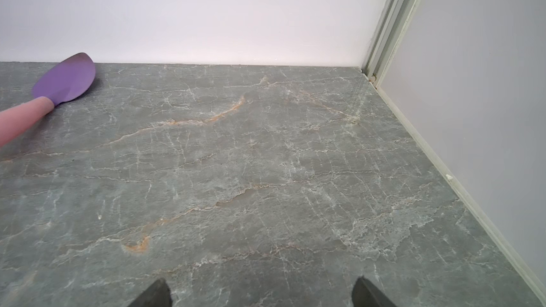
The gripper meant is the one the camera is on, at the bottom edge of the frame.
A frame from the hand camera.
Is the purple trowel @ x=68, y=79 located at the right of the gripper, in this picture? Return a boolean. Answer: false
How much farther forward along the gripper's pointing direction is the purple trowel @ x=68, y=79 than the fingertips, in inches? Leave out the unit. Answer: 9.8
